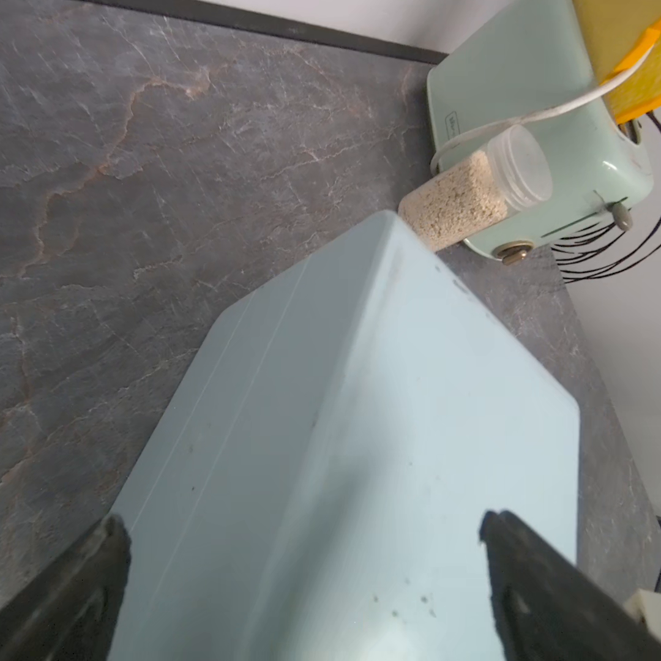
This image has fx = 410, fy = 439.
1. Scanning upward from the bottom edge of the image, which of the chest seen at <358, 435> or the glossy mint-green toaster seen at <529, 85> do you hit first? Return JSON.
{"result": "the chest"}
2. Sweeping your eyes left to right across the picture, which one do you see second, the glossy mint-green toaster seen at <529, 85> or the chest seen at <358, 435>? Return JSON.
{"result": "the glossy mint-green toaster"}
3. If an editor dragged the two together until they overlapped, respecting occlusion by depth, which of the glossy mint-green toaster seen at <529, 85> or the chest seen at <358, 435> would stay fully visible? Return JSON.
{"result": "the chest"}
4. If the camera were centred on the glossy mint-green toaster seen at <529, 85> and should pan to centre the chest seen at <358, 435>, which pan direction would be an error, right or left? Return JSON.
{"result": "right"}
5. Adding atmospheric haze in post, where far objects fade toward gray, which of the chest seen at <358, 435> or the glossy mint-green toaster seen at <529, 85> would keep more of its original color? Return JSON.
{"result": "the chest"}
